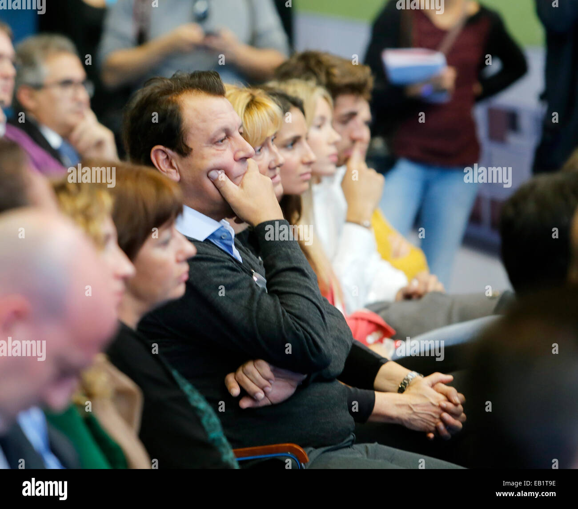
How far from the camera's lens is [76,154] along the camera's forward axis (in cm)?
630

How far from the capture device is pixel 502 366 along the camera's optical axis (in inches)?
73.0

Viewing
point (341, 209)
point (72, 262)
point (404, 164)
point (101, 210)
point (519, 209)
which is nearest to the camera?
point (72, 262)

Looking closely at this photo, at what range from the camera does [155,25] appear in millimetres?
6566

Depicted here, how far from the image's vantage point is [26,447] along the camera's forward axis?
2219 mm

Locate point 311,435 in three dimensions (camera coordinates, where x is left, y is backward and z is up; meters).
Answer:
(-0.05, -3.37, -0.40)

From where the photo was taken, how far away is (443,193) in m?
7.37

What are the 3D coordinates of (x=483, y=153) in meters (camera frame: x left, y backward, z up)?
(-1.21, -9.59, 0.63)

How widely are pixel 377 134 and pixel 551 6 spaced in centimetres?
102

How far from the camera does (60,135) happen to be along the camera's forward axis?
6297mm

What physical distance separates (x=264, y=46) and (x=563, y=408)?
5.19 meters

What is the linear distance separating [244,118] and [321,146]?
130 centimetres

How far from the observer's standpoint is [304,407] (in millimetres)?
3365

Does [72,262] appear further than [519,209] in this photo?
No

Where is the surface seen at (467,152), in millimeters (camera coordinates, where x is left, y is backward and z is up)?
(-873, -7520, 501)

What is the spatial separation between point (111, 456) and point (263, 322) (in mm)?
692

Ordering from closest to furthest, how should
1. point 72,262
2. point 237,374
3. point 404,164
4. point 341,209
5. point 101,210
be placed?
point 72,262
point 101,210
point 237,374
point 341,209
point 404,164

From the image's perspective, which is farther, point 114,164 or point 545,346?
point 114,164

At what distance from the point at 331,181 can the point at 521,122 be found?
4.02 meters

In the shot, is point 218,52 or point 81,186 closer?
point 81,186

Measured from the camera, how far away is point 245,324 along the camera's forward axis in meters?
3.09

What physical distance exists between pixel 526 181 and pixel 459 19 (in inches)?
132
